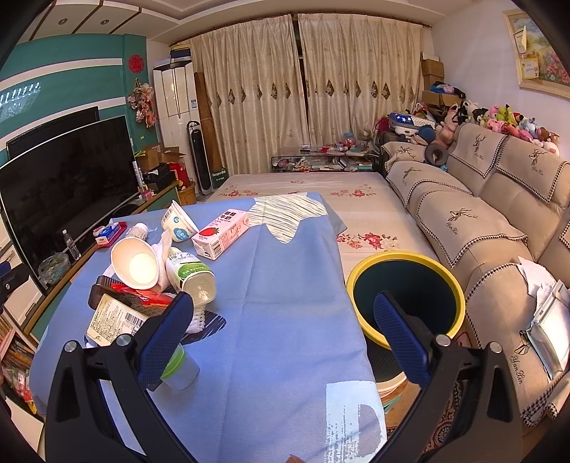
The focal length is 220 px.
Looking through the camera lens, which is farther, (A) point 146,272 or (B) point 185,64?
(B) point 185,64

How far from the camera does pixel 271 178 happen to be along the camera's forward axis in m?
2.37

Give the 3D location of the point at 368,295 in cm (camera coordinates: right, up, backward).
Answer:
(18.4, -13.4, -43.5)

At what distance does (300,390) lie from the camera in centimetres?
18.4

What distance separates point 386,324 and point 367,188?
2004 mm

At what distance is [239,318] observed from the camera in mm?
271

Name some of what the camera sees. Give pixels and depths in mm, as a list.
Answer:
- yellow-rimmed bin (406,285): 418 mm

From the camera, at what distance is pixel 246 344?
0.781ft

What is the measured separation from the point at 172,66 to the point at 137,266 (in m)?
2.78

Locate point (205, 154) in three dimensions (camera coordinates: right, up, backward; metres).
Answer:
(-0.923, 0.932, -2.368)

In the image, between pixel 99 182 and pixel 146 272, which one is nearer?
pixel 146 272

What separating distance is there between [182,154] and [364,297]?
7.995 ft

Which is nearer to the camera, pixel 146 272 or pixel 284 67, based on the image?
pixel 146 272

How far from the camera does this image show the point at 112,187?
5.006ft

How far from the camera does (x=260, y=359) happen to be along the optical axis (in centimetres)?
22.0

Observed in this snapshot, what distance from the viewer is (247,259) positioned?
37.5 centimetres

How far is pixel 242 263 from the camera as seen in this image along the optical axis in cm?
36.6

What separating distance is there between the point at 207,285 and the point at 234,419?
0.557ft
